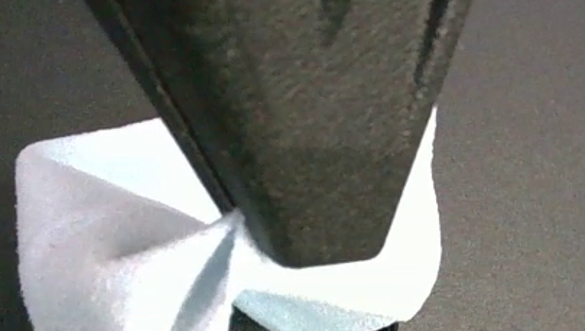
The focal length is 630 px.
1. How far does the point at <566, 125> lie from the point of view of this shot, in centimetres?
17.3 centimetres from the camera.
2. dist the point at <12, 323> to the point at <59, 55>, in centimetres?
Roughly 5.9 centimetres in a straight line.
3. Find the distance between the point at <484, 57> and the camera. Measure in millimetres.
It's about 175 millimetres away.
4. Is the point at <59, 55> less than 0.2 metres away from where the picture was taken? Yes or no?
yes
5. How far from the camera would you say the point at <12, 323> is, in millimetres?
It's about 113 millimetres away.
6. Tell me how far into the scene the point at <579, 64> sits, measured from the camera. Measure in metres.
Its depth is about 0.185 metres.
